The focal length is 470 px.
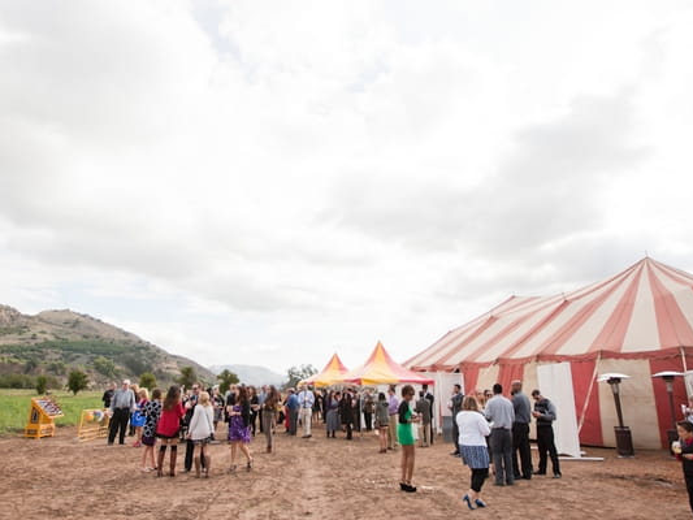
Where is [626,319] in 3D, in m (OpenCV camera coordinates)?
(7.48, 1.59, 12.74)

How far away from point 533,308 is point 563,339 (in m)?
4.73

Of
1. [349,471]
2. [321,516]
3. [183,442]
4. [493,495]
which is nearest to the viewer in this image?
[321,516]

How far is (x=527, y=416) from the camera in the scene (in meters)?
7.97

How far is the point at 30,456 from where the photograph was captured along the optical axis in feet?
33.7

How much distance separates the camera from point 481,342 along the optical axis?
17106 mm

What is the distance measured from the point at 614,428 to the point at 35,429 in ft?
52.5

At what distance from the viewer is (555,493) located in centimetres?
692

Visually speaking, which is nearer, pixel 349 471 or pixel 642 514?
pixel 642 514

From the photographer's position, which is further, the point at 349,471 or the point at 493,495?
the point at 349,471

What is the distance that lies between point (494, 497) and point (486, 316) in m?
14.3

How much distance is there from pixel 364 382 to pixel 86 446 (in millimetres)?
8073

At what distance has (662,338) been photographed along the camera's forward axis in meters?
11.4

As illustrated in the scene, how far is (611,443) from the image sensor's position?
11.6 meters

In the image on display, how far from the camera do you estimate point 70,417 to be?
20.9 metres

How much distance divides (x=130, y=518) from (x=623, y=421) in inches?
436

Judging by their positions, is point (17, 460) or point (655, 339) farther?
point (655, 339)

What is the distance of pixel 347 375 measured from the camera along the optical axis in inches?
690

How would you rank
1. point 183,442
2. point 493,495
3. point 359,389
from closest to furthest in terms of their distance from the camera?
point 493,495
point 183,442
point 359,389

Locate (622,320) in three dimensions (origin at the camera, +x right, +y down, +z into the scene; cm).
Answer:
(740, 163, 1278)

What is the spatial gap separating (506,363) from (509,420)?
22.8ft

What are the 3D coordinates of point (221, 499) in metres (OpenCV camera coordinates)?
(-1.66, 3.20, 6.24)

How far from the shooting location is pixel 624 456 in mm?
10321
